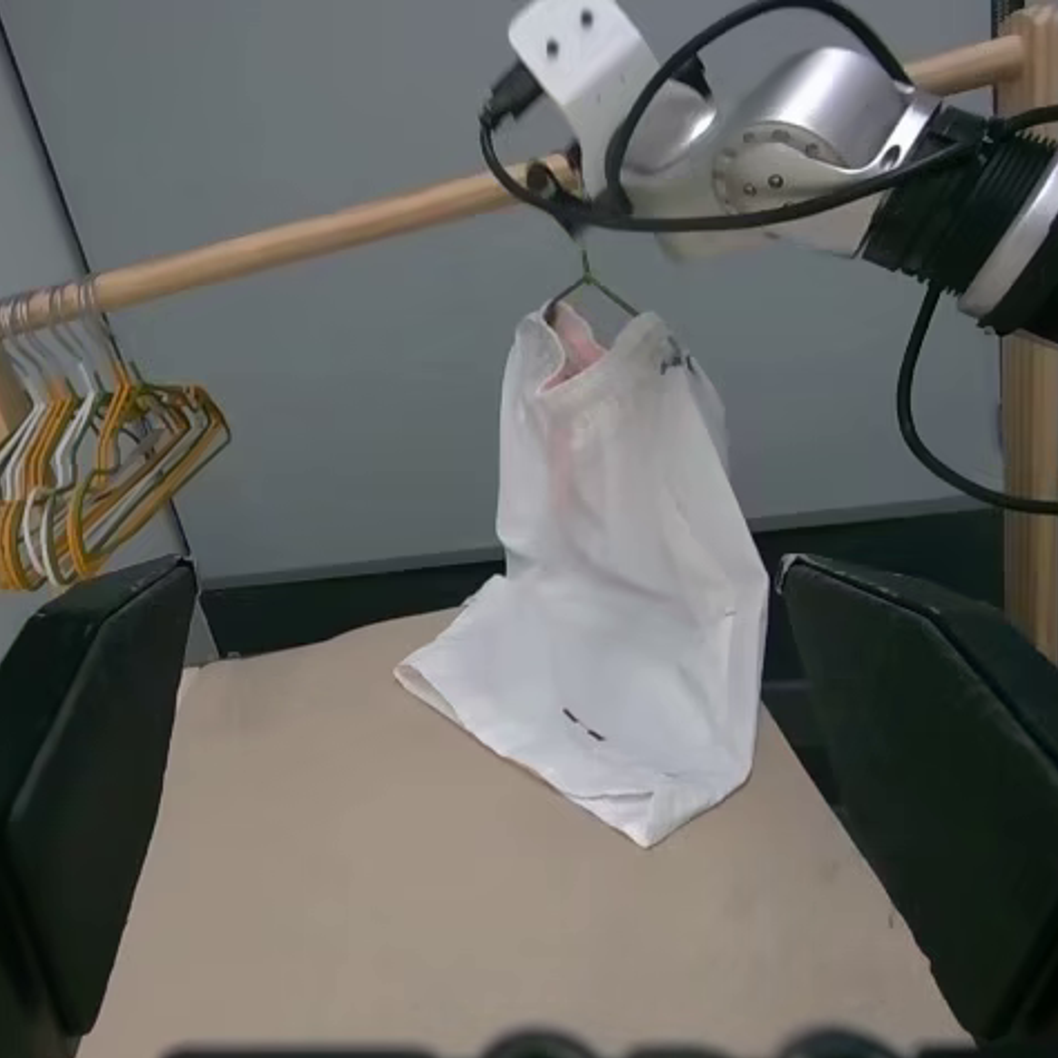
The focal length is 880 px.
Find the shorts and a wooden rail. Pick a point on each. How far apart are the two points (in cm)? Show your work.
Shorts: pixel (619, 581), depth ≈ 61.1 cm
Wooden rail: pixel (340, 226), depth ≈ 62.6 cm
Offset across the image ≈ 31.9 cm
Depth offset = 62.6 - 61.1 = 1.5 cm
Total distance = √(offset across the image² + depth offset²) = √(31.9² + 1.5²) = 31.9 cm
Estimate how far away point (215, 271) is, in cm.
65.6
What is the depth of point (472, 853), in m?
0.451
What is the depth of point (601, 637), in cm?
60.5
